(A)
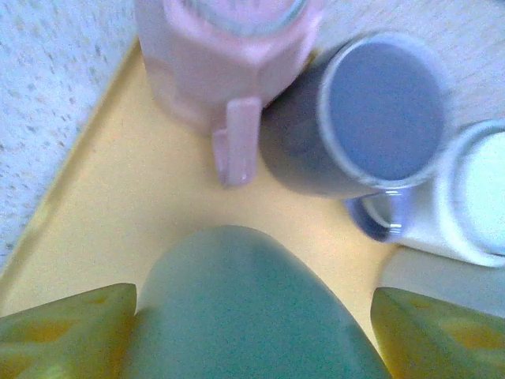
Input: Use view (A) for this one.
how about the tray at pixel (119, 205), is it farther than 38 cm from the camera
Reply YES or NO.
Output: NO.
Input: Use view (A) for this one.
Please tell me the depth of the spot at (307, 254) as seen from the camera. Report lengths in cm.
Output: 22.6 cm.
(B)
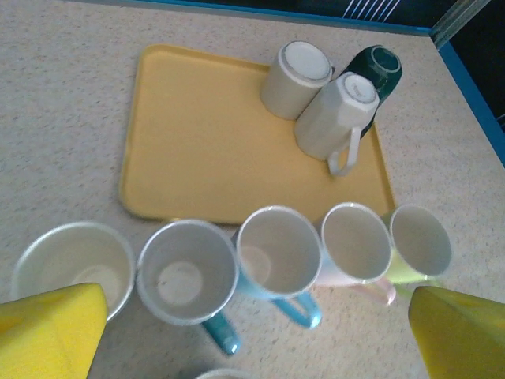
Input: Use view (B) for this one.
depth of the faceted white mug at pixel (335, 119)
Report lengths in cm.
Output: 38.5 cm.
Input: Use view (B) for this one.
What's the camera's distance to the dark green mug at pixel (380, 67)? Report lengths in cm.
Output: 41.1 cm.
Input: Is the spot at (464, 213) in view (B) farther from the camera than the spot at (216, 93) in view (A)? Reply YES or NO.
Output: YES.
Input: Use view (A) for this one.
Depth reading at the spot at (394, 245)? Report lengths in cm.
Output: 24.2 cm.
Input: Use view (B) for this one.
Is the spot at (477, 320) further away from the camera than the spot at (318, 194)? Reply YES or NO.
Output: NO.
